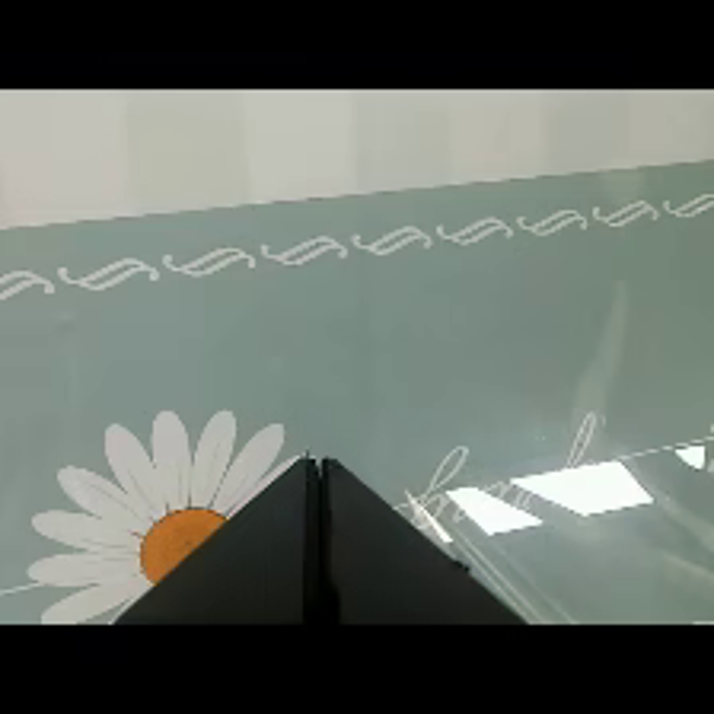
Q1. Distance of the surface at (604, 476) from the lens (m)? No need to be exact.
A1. 0.36 m.

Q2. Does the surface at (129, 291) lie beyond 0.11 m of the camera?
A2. Yes.

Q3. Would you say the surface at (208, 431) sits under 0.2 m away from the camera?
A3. No.

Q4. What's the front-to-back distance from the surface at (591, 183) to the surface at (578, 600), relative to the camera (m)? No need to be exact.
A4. 0.07 m.

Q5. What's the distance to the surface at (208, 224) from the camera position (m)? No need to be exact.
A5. 0.27 m.

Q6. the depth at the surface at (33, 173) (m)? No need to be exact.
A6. 0.25 m.

